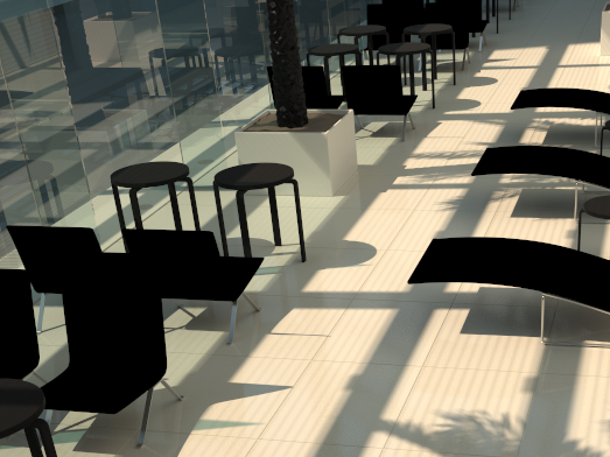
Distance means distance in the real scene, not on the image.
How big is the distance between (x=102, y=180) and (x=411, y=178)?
3312 millimetres

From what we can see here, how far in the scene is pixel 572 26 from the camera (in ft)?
64.3

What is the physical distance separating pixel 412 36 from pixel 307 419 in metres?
14.1

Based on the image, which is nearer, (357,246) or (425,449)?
(425,449)

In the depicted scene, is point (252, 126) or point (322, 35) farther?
point (322, 35)

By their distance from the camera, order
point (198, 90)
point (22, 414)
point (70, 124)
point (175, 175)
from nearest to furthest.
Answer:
point (22, 414) < point (70, 124) < point (175, 175) < point (198, 90)

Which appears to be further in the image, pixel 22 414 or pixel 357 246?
pixel 357 246

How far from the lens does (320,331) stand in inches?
308

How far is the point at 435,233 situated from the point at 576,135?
3.67 m

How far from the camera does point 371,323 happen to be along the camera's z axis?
789 cm

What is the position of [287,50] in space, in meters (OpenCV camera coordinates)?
(-0.15, -1.73, 11.12)

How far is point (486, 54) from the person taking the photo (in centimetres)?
1770

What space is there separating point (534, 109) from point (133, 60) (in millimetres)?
5665

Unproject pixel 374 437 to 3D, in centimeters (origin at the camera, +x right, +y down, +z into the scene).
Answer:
(42, 127, 623)

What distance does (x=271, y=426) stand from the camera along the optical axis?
21.3 feet

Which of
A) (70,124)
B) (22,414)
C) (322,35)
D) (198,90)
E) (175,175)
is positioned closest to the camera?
(22,414)

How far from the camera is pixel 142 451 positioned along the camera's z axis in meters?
6.35

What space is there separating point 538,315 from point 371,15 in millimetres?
10419

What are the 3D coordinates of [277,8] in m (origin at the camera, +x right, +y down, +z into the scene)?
(-0.25, -2.09, 11.02)

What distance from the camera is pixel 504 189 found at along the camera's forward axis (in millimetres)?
10798

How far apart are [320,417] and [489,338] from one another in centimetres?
161

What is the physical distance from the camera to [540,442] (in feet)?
19.6

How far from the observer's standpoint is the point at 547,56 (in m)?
17.2
